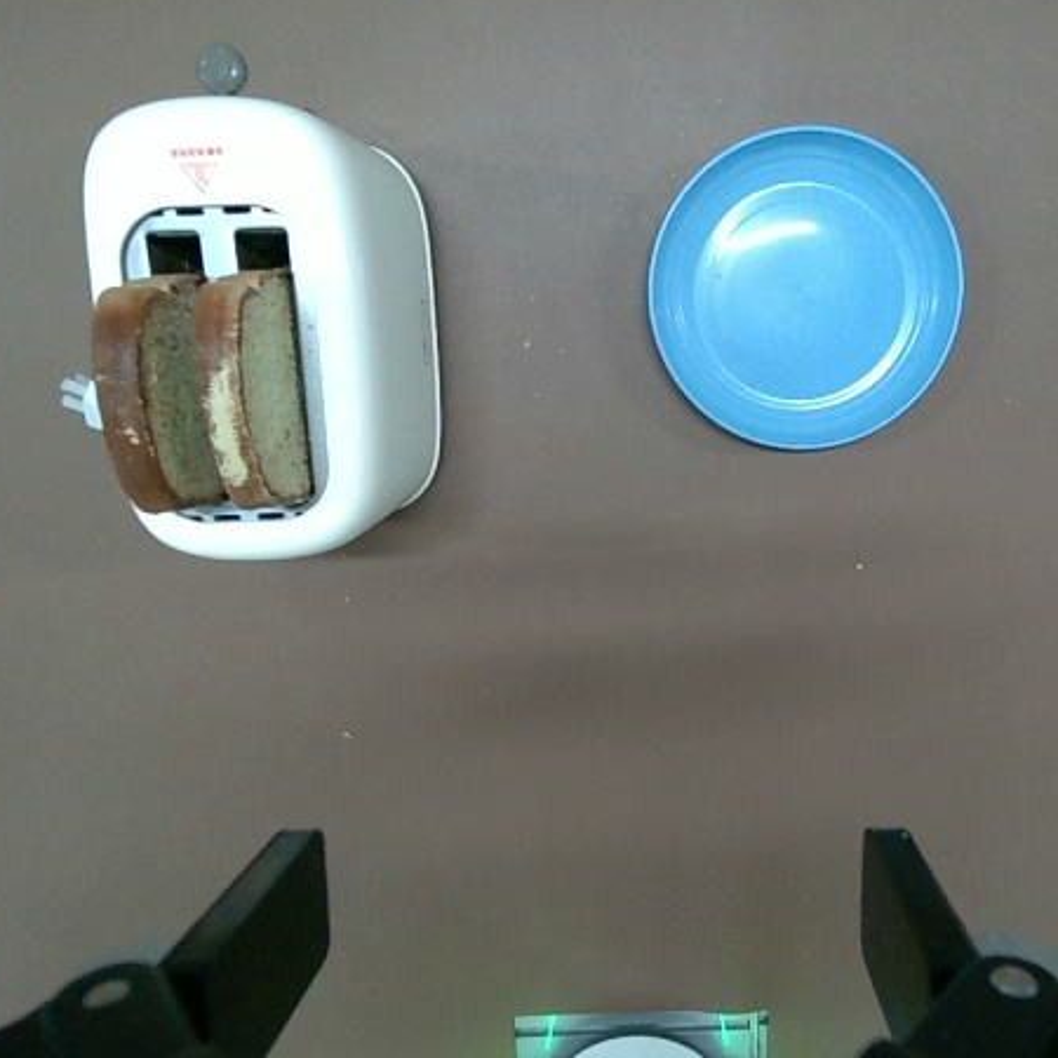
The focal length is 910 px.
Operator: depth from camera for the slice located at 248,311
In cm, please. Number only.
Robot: 38.3
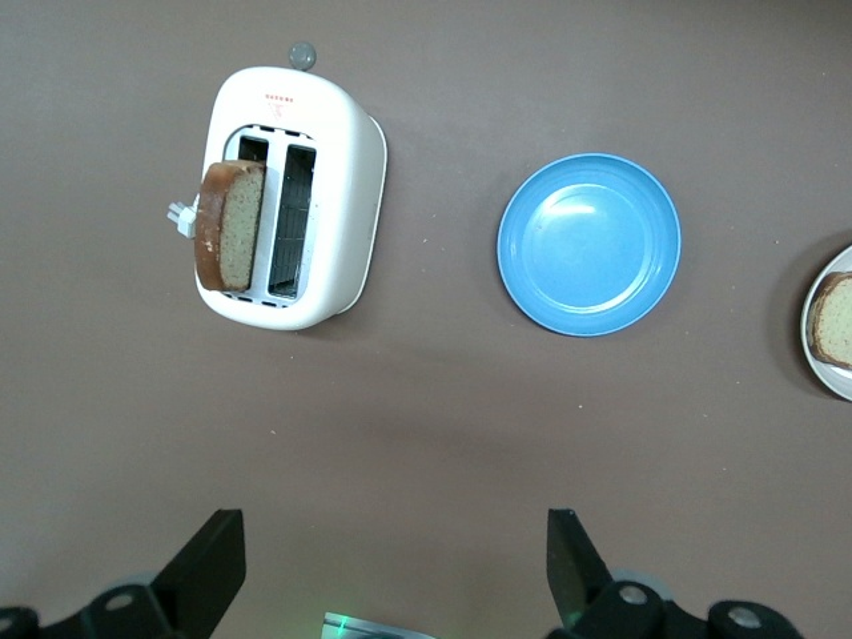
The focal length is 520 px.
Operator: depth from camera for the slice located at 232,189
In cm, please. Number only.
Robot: 38.4
